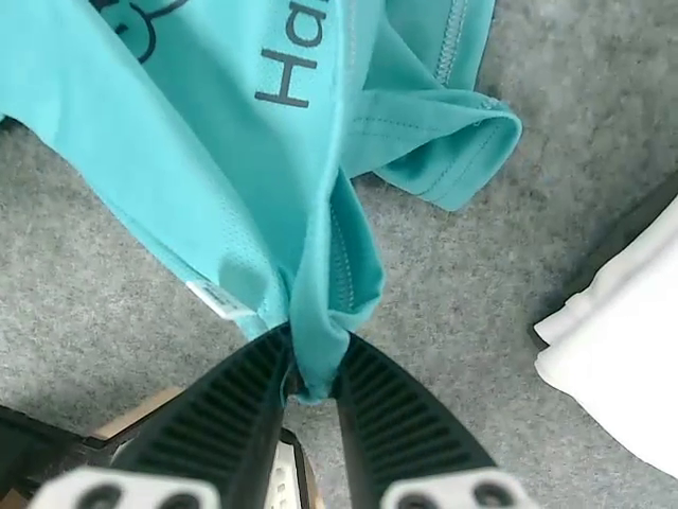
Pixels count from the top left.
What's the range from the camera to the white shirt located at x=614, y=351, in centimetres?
The depth is 21 cm.
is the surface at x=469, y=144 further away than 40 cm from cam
Nope
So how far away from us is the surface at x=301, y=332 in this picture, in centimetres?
It's 12 cm away.
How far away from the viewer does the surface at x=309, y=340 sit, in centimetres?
Looks like 12 cm.
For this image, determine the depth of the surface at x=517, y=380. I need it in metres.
The camera is 0.26 m from the surface at x=517, y=380.
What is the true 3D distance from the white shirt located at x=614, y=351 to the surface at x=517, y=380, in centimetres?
Just about 6 cm.
